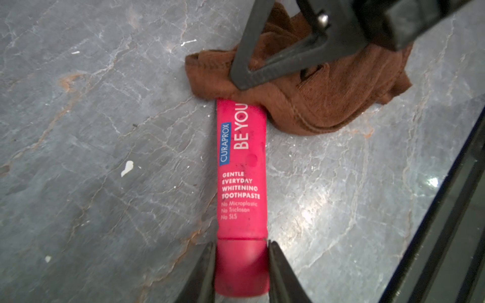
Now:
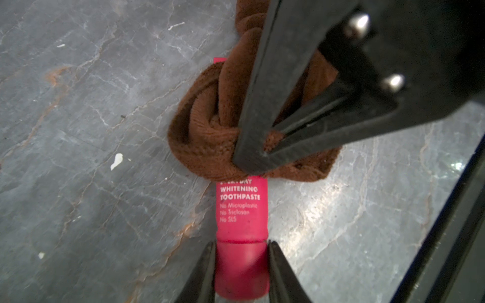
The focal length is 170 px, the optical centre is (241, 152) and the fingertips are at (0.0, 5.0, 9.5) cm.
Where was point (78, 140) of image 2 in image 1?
[89, 145]
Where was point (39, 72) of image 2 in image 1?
[53, 76]
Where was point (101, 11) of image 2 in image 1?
[116, 23]
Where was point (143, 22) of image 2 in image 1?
[157, 36]
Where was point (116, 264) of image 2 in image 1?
[123, 269]
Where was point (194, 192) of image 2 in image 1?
[201, 201]
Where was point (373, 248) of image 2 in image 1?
[361, 258]
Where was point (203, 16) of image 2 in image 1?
[214, 36]
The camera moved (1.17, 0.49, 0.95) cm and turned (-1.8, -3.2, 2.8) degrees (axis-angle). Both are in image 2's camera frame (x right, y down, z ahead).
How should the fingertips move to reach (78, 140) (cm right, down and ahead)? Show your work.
In image 1: (89, 145)
Lens distortion: small
With the camera's turn undone = (89, 145) rotated by (1.8, 3.2, -2.8) degrees = (105, 147)
Shift in x = 105 - 78 = 27 px
Pixels from centre = 105 - 241 = -136 px
Depth = (focal length * move right - pixels from centre * move ahead) / shift = (170 * 1.17 - (-136) * 0.95) / 27 = (198.9 - (-129.2)) / 27 = 328.1 / 27 = 12.2 cm
Right of the camera = (x - centre x) * depth / focal length = (78 - 241) * 12.2 / 170 = -11.7 cm
Down from the camera = (y - centre y) * depth / focal length = (140 - 152) * 12.2 / 170 = -0.9 cm
From the fingertips = (right, down, depth) - fingertips = (-11.7, -0.9, 12.2) - (0.0, 5.0, 9.5) = (-11.7, -5.9, 2.7) cm
If I closed now, would that point be between the fingertips? no
